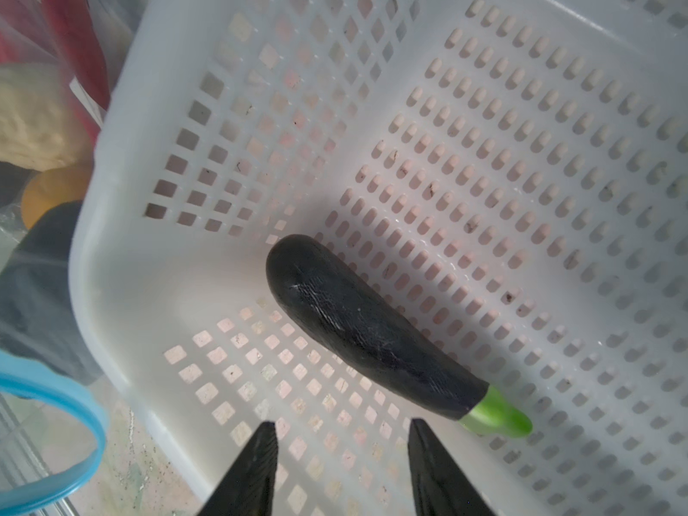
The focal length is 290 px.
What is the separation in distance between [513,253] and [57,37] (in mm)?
328

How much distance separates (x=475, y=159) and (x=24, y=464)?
546 millimetres

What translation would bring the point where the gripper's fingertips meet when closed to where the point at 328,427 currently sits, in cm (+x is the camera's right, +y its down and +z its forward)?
(-0.4, 2.2, 4.3)

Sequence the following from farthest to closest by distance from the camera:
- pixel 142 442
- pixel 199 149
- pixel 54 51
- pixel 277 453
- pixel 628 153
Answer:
pixel 142 442
pixel 54 51
pixel 628 153
pixel 199 149
pixel 277 453

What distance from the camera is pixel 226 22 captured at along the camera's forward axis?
0.099m

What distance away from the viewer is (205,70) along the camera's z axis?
0.103 metres

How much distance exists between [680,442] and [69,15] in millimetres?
449

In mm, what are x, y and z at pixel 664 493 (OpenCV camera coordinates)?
(164, 113, 146)

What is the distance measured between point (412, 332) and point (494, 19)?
15.8 cm

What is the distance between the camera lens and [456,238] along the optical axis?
0.556 ft

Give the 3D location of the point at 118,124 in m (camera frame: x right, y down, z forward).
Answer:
(-0.079, -0.044, 0.102)

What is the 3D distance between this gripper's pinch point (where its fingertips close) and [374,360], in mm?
58

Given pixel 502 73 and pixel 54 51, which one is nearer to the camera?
pixel 502 73

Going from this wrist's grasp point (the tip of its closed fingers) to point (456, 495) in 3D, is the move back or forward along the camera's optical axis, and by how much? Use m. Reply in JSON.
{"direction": "back", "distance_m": 0.029}

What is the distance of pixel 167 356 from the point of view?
11.7 cm

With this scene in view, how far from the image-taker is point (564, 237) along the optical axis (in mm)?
154

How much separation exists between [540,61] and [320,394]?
193 millimetres

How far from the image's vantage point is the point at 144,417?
106 millimetres

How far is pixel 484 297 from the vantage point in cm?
16.7

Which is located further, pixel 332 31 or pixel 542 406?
pixel 542 406

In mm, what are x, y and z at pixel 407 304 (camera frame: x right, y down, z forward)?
(39, 28, 180)

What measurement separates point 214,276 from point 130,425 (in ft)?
0.720

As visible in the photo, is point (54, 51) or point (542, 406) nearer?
point (542, 406)

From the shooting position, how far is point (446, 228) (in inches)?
6.74

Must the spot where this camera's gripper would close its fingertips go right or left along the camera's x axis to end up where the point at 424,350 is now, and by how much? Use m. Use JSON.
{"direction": "right", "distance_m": 0.044}

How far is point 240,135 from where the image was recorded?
12.6cm

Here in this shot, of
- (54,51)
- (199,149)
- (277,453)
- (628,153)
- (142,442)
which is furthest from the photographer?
(142,442)
